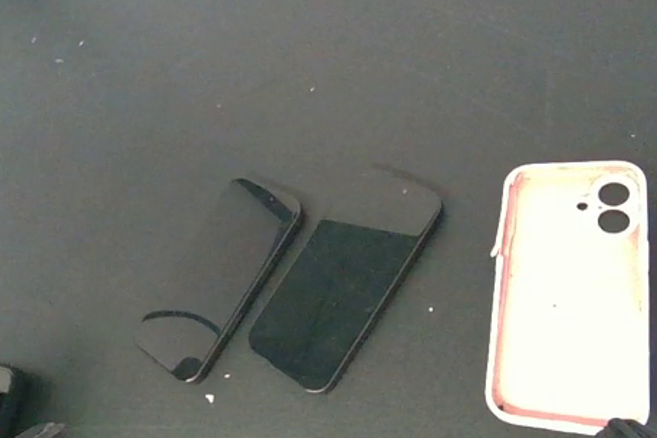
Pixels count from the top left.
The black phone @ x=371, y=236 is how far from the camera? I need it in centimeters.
Estimated at 36.3 cm.
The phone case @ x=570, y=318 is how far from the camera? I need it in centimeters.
Estimated at 30.0 cm.
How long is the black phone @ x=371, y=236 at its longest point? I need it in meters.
Looks like 0.147 m.
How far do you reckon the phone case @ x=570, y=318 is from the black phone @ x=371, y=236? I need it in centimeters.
I'd say 12.7 cm.
